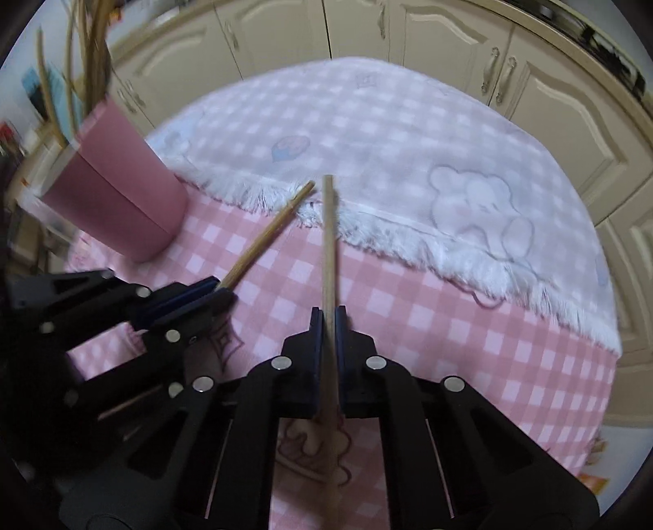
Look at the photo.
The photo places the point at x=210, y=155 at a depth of 7.1 in.
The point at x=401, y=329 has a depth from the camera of 4.8 in.
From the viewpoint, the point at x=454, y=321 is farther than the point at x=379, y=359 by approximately 1.6 in.
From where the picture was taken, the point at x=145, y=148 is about 5.2 in away.
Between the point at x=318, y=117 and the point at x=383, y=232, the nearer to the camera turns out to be the point at x=383, y=232.
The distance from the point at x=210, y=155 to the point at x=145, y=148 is 2.3 in.
